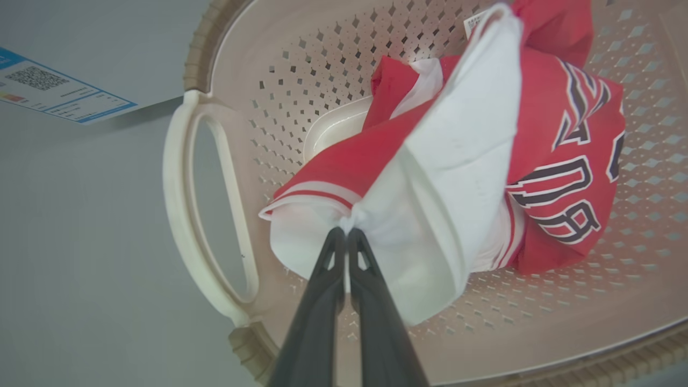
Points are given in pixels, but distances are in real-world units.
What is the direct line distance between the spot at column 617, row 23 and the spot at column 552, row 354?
18.3cm.
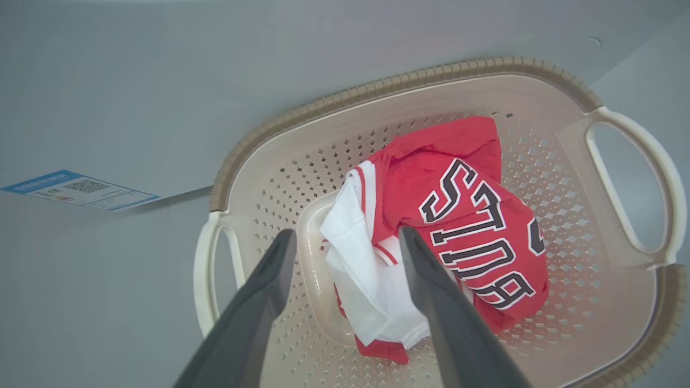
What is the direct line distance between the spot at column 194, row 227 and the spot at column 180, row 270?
4.5cm.
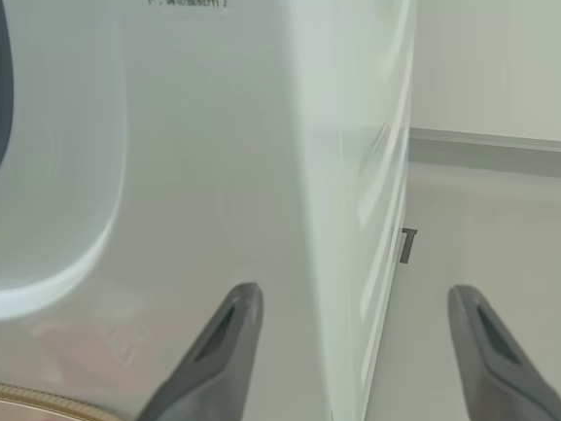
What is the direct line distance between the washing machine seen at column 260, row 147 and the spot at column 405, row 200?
66.1cm.
